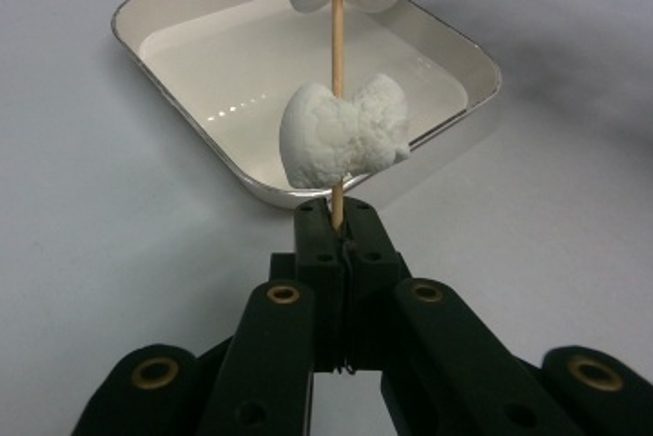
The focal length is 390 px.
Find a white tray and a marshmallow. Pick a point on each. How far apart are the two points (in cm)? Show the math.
White tray: pixel (227, 53), depth ≈ 20.4 cm
Marshmallow: pixel (343, 137), depth ≈ 9.0 cm
Difference across the image ≈ 8.1 cm
Depth difference = 20.4 - 9.0 = 11.4 cm
Total distance = √(difference across the image² + depth difference²) = √(8.1² + 11.4²) = 14.0 cm
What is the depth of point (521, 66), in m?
0.23
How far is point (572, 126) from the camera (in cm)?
20.5
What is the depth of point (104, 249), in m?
0.14
